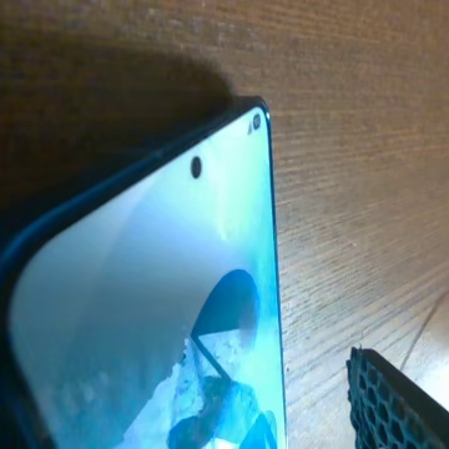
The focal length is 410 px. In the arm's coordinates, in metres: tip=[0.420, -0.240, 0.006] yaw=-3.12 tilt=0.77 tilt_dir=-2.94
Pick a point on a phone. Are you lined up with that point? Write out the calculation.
Phone: pixel (104, 303)
Where the gripper would land, going straight down: (237, 354)
Gap right in the image ≈ -0.032 m
Gap up in the image ≈ 0.030 m
Image right, in the arm's axes = (cos(yaw), sin(yaw)) = (cos(-3.12), sin(-3.12)) = (-1.000, -0.022)
Image up, in the arm's axes = (-sin(yaw), cos(yaw)) = (0.022, -1.000)
Move = gap right · image right + gap up · image up = -0.032 · (-1.000, -0.022) + 0.030 · (0.022, -1.000) = (0.033, -0.029) m
Goal = tip + move = (0.420, -0.240) + (0.033, -0.029) = (0.453, -0.269) m
Distance to move = √(0.033² + (-0.029)²) = 0.044 m
Lined up (within 0.02 m)? 0.044 ≥ 0.02, so no
